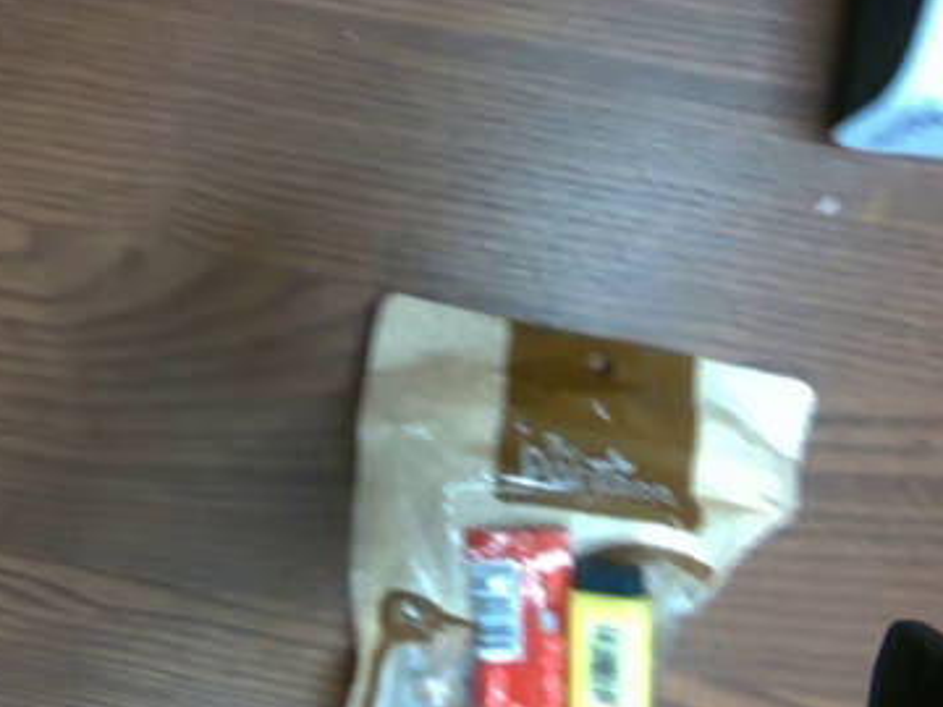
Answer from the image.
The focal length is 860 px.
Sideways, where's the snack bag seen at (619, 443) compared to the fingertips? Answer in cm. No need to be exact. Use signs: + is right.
7
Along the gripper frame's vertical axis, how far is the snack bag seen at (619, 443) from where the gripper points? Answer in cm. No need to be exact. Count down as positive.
7
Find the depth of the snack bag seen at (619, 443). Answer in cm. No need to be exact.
28
